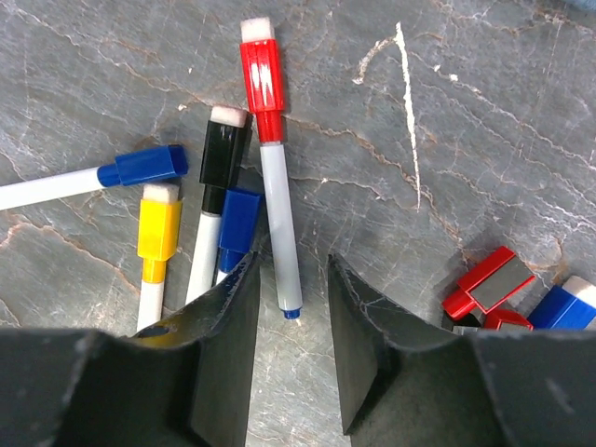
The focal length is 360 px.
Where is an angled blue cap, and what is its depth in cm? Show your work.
Position in the image: (164, 162)
Edge pixels: (98, 176), (186, 157)
Size in pixels = √((186 - 98)² + (176 - 157)²) = 90 px
Real size ≈ 3.5 cm
Depth = focal length · real size / size in pixels = 360 · 3.5 / 90 = 14.0 cm
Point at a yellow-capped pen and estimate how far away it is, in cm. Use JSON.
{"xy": [160, 204], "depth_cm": 14.1}
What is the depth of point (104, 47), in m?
0.140
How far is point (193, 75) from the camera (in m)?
0.140
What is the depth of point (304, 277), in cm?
15.5
